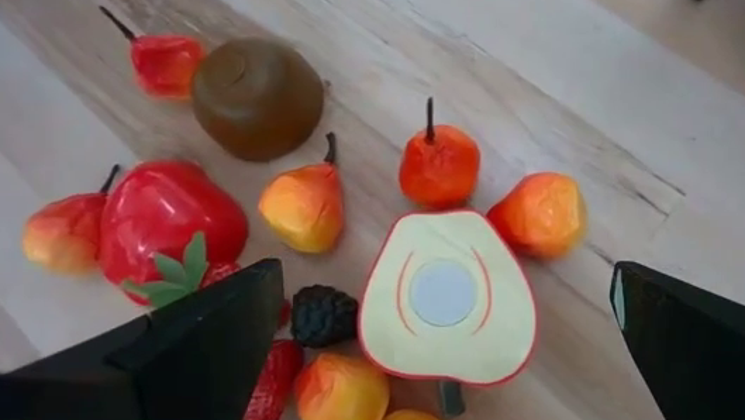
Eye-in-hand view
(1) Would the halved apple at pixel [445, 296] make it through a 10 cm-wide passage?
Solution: yes
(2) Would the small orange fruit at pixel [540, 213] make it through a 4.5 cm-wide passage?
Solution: yes
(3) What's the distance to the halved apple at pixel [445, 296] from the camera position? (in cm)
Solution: 14.6 cm
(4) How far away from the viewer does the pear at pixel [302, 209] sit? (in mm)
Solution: 160 mm
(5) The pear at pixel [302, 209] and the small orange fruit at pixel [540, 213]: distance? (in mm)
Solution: 80 mm
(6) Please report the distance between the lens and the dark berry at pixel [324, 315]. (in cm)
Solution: 15.9 cm
